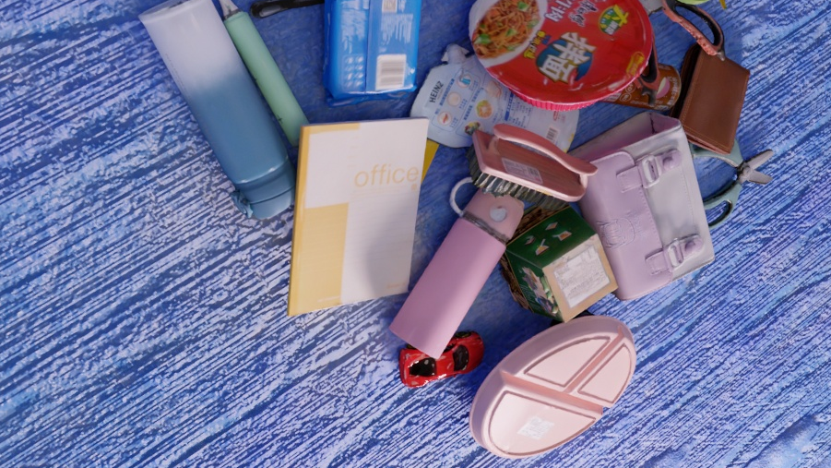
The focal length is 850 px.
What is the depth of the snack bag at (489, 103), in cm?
94.7
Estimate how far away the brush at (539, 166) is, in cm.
92.7
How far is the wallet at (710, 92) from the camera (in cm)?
107.8
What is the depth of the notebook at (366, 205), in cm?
87.7
